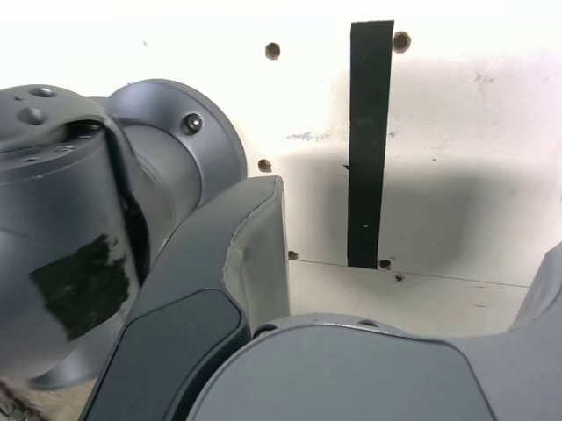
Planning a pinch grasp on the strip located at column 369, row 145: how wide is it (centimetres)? 2 centimetres.
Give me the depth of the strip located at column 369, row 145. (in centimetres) 19 centimetres.
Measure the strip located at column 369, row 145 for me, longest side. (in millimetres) 148 millimetres.
